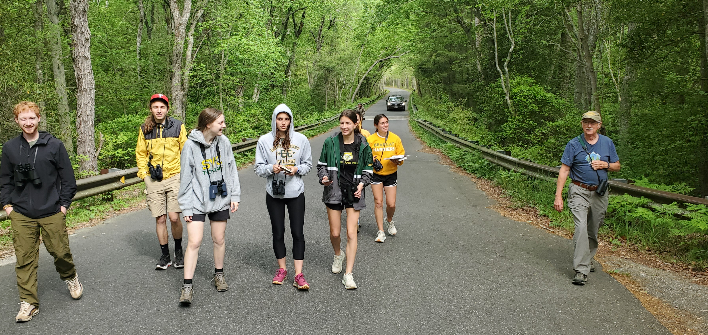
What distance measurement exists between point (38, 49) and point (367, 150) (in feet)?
47.8

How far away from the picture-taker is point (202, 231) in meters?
4.25

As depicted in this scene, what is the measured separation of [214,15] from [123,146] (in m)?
6.76

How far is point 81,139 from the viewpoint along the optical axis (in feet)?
30.7

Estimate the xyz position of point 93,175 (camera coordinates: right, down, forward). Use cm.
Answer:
(-538, 16, 906)

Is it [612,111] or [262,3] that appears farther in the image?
[262,3]

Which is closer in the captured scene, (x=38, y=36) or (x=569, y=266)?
(x=569, y=266)

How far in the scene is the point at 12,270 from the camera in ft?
16.1

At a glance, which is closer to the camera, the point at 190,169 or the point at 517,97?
the point at 190,169

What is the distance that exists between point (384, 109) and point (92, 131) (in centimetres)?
4636

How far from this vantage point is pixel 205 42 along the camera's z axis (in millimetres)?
21925

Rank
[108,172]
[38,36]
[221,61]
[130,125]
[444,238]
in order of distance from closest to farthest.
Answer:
1. [444,238]
2. [108,172]
3. [38,36]
4. [130,125]
5. [221,61]

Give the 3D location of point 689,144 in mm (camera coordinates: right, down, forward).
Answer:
(6419, -433, 8295)

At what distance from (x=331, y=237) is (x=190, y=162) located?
1675 mm

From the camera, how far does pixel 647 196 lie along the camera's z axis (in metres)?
6.24

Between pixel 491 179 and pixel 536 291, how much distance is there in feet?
24.8

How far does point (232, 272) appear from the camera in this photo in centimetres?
494

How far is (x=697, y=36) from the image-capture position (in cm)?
871

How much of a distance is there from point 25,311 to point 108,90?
19.1m

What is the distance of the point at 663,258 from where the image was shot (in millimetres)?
5510

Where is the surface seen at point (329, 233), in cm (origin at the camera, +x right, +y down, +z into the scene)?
(-34, 93, 619)

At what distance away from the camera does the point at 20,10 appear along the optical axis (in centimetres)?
1383

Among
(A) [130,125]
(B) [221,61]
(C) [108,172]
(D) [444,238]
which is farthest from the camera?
(B) [221,61]
